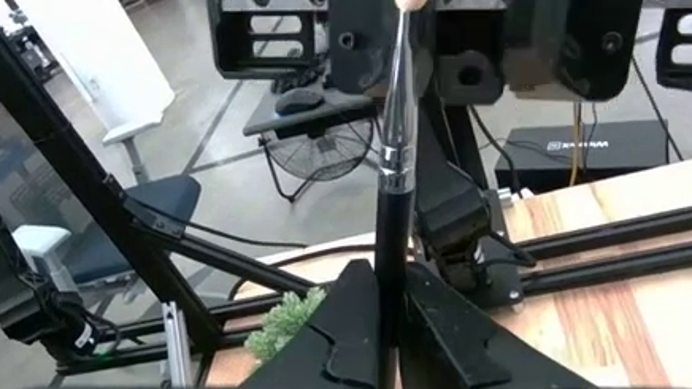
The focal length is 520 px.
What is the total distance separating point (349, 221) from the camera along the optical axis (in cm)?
226.3

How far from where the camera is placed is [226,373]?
0.685 metres

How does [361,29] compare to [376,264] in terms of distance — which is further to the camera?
[361,29]

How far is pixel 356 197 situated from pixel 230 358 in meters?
1.716

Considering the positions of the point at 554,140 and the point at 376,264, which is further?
the point at 554,140

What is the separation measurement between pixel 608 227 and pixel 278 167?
2396mm

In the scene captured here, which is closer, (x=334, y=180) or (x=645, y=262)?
(x=645, y=262)

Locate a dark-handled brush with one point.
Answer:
(389, 145)

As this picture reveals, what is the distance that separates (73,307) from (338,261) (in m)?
0.407

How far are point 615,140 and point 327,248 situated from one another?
1.243 m

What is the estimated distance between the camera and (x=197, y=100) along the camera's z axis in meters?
4.419

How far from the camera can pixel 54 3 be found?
3.558 metres

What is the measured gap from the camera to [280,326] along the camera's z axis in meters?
0.519

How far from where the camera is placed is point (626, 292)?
1.855ft

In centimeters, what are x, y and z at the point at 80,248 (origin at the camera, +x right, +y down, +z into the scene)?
(-97.8, 19.9, 187.1)

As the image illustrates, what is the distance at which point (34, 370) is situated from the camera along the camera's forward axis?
234.1 centimetres

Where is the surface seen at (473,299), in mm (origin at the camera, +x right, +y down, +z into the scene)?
(152, 125, 616)

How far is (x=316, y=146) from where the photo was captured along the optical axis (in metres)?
2.636
